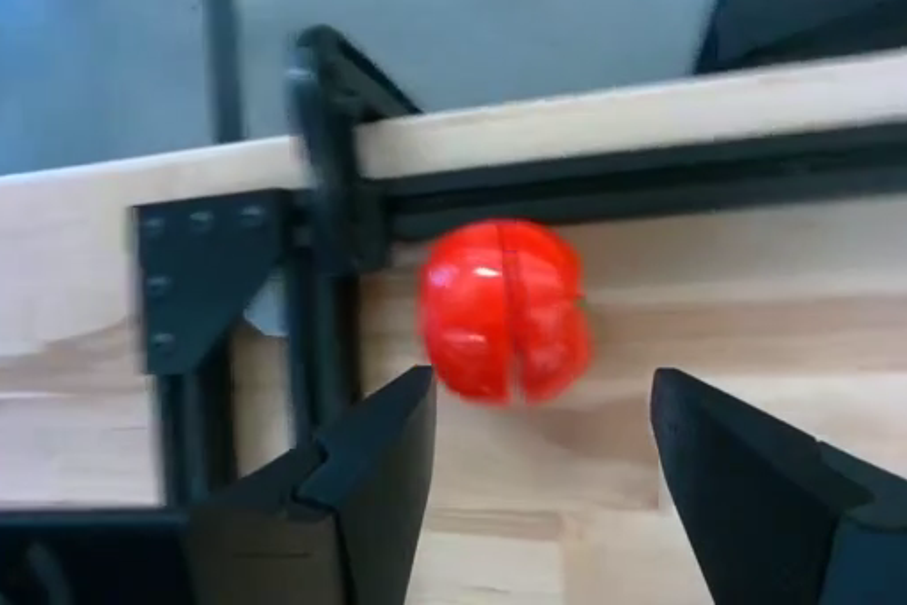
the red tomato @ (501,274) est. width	4.4 centimetres
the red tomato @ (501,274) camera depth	15.6 centimetres
